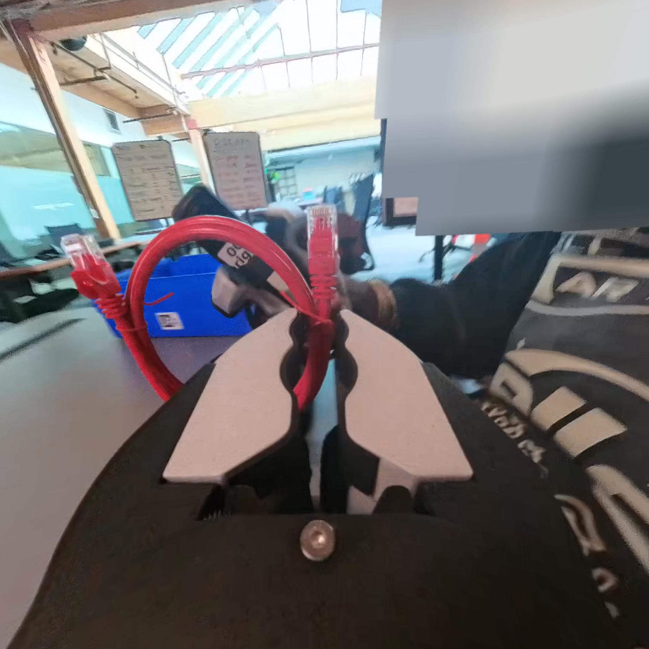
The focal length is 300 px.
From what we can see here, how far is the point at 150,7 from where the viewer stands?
3.241 metres

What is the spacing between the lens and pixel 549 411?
0.189 metres

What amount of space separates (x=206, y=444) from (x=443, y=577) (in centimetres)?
5.3

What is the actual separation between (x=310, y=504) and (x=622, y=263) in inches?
9.82

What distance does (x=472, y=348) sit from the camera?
344 millimetres

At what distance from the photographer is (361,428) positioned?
2.85 inches

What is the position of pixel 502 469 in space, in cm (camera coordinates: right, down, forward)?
(3.8, 3.1, 6.3)

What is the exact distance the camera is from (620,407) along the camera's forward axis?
15.1 cm

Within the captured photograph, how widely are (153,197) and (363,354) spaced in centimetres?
166.1

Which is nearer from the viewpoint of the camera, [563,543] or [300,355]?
[563,543]

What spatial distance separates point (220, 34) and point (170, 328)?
627.6 cm

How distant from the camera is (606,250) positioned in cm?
20.2

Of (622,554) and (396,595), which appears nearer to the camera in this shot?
(396,595)

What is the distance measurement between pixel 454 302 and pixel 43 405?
20.02 inches

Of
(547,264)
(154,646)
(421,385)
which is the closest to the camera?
(154,646)

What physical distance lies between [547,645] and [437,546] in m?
0.016

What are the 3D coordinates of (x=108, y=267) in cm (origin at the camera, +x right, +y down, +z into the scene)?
(-10.2, -2.6, 13.9)

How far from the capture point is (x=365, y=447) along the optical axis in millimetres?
68

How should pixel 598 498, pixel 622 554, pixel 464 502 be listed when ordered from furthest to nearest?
pixel 598 498 > pixel 622 554 > pixel 464 502

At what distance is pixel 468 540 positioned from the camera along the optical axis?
48mm

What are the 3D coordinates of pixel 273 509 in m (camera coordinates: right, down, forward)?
(-0.033, 0.117, 0.183)

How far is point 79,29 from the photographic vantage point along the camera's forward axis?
3.368 m

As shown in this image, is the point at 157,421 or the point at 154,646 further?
the point at 157,421
